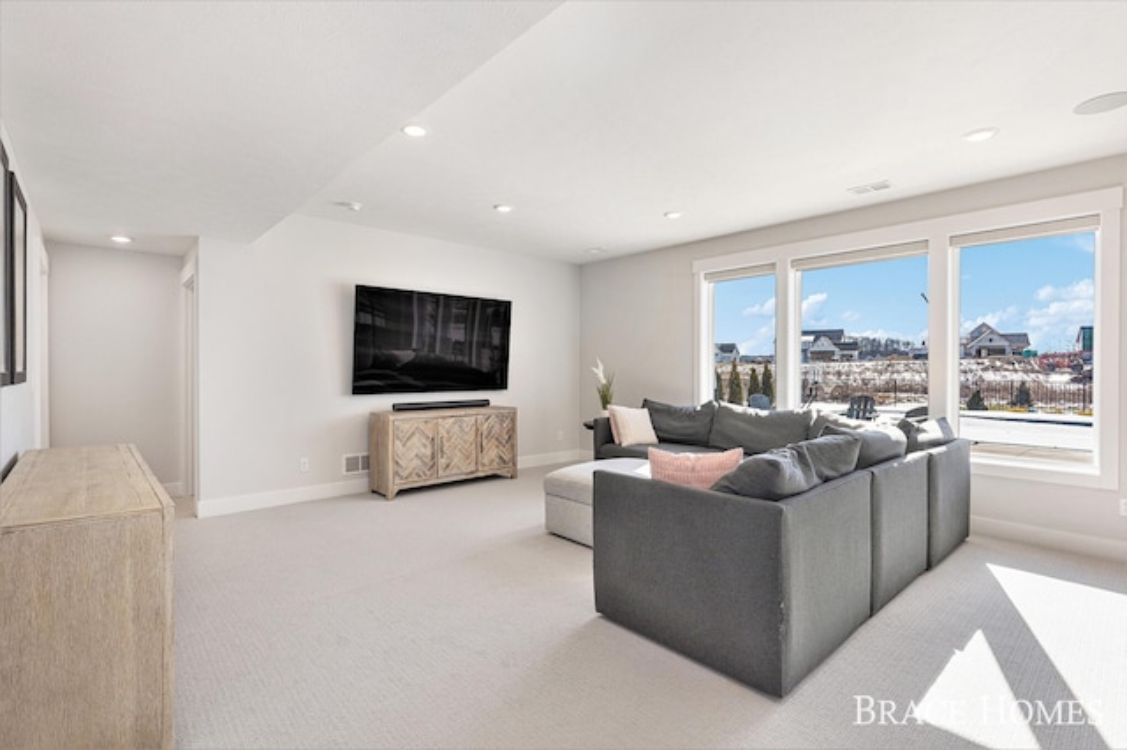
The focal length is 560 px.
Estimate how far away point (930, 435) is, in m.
3.549
